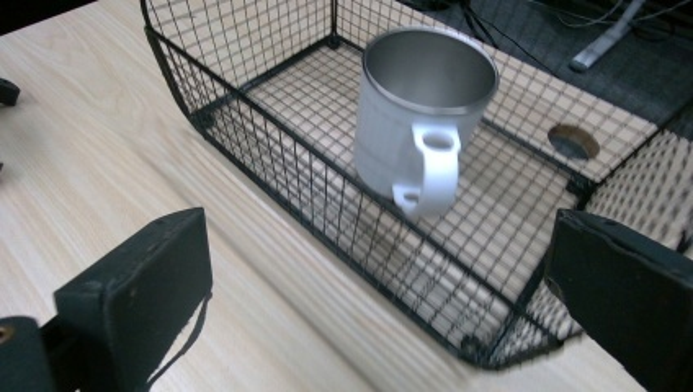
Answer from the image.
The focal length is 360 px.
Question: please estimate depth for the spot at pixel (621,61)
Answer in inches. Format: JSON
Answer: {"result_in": 56.1}

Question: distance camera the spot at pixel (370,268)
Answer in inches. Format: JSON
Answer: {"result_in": 10.4}

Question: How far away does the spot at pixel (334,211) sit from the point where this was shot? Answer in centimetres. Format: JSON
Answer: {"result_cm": 29.0}

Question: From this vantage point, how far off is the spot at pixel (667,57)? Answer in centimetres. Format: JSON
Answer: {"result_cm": 145.4}

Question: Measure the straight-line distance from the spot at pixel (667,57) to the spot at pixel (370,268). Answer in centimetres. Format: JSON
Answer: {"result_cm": 187.2}

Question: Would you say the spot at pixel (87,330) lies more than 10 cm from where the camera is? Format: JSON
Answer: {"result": false}

